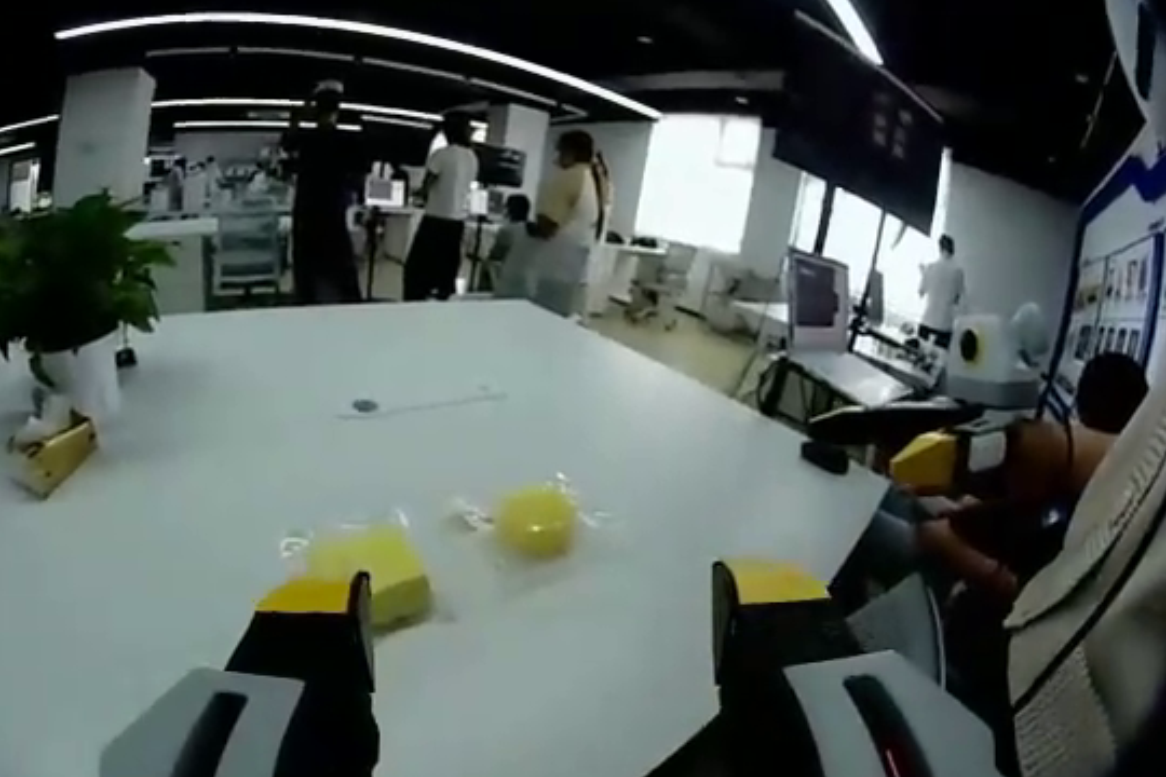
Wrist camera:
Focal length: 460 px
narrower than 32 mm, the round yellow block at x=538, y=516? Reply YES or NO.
NO

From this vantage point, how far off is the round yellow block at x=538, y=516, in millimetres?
438

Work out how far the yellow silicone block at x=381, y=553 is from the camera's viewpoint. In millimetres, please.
345

